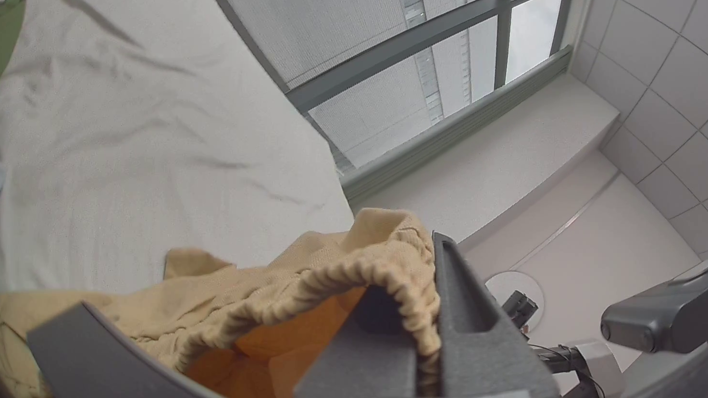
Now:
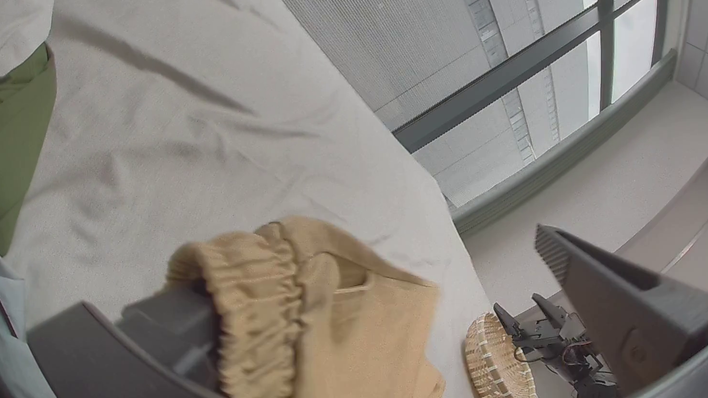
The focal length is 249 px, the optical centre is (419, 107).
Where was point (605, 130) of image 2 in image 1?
[496, 109]
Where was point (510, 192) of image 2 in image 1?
[401, 157]
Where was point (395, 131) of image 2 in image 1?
[290, 91]
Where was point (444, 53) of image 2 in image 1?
[339, 20]
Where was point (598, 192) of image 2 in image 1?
[484, 164]
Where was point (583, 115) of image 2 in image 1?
[476, 93]
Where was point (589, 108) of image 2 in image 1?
[482, 88]
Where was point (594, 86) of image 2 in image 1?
[488, 68]
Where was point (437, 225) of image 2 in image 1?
[315, 175]
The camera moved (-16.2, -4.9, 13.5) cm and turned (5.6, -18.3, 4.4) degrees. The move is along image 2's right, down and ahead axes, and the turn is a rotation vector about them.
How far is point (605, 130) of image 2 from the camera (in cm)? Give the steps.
Match in image 1: (496, 109)
Lens distortion: too large to triangulate
Depth by eye: about 178.5 cm
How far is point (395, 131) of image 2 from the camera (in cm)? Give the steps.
Match in image 1: (290, 91)
Lens distortion: too large to triangulate
Depth by eye: about 141.5 cm
